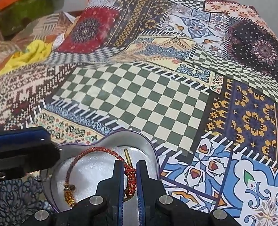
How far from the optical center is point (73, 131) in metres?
0.192

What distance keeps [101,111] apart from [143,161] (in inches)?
4.24

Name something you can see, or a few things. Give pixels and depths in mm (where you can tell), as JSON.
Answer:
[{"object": "yellow cloth", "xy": [33, 52], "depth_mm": 502}, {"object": "red braided bracelet", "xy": [87, 155]}, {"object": "patchwork bedspread", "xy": [146, 95], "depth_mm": 224}, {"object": "heart-shaped box", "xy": [146, 148], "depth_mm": 147}]

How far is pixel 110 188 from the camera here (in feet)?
0.284

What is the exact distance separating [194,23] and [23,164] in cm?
56.7

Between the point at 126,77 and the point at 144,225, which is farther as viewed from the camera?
the point at 126,77

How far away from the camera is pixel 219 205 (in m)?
0.139

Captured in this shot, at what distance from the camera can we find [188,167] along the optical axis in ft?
0.547

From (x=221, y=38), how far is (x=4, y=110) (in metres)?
0.580

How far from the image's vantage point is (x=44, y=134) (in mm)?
97

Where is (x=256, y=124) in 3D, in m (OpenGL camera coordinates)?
(0.161, -0.013, -0.199)

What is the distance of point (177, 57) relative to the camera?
0.358 m

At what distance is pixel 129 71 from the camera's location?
9.55 inches

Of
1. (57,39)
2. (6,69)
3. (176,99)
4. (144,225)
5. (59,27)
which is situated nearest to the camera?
(144,225)

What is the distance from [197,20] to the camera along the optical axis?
0.497 metres

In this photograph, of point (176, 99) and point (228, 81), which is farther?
point (228, 81)

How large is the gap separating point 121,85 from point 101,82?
0.090 ft

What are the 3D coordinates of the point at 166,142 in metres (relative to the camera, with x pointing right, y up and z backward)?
(0.030, -0.032, -0.185)
